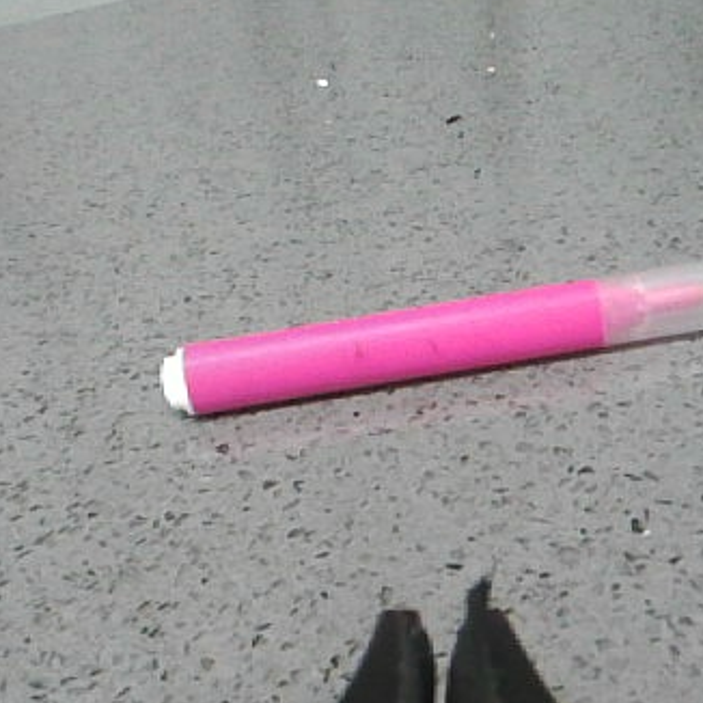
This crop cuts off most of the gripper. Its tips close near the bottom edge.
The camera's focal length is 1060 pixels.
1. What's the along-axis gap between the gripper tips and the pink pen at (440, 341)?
approx. 12.0 cm
